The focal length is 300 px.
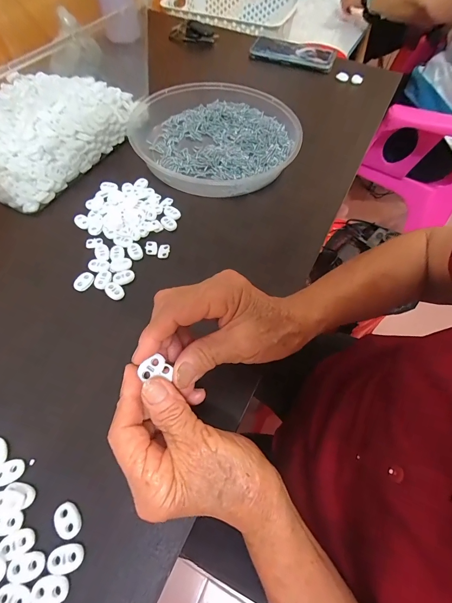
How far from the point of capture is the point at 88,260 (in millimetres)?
333

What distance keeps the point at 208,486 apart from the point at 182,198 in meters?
0.328

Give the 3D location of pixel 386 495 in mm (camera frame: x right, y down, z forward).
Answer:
(120, 146, 227)

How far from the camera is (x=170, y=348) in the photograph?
0.755ft

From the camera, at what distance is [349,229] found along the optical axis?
0.783m

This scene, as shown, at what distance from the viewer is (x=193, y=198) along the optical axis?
1.286 ft

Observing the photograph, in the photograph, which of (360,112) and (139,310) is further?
(360,112)

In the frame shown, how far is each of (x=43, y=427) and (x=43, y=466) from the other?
29 millimetres

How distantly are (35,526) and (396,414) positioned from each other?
0.284 m

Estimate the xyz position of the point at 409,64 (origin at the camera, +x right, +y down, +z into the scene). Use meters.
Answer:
(0.713, -0.916, 1.171)

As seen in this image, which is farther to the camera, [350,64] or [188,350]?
[350,64]

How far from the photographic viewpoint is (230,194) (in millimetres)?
399

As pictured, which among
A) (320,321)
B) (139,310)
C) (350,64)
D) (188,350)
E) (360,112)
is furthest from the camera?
(360,112)

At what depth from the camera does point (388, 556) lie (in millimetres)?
206

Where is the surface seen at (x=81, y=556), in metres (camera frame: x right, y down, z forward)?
(-0.099, 0.174, 0.207)

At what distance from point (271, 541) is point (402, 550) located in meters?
0.092

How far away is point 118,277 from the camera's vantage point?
320mm

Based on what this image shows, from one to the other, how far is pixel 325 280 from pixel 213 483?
190 mm

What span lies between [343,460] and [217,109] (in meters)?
0.505

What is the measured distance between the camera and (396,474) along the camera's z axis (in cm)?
21.7

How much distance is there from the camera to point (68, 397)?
10.39 inches

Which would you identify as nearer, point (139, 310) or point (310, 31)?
point (139, 310)

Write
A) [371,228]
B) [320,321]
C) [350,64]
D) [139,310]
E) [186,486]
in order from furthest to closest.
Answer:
[371,228] > [350,64] > [139,310] > [320,321] > [186,486]
